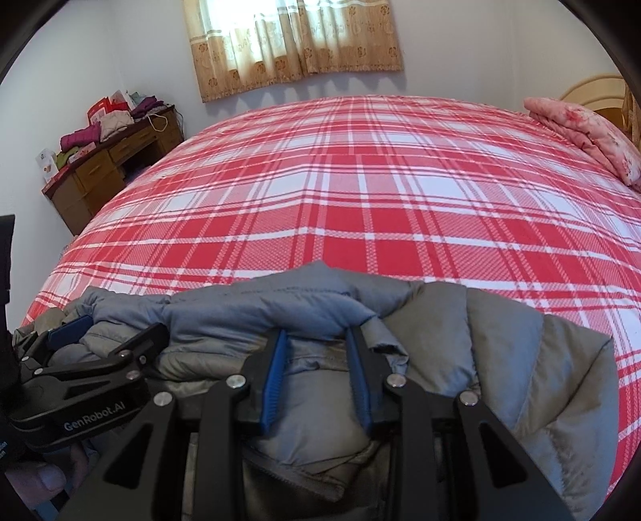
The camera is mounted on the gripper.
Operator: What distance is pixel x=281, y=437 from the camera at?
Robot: About 7.9cm.
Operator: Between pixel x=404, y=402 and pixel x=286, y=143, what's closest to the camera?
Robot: Pixel x=404, y=402.
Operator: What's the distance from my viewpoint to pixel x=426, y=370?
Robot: About 8.6cm.
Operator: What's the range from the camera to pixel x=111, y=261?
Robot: About 22.7cm.
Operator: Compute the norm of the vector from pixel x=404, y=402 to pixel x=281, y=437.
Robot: About 4.9cm.
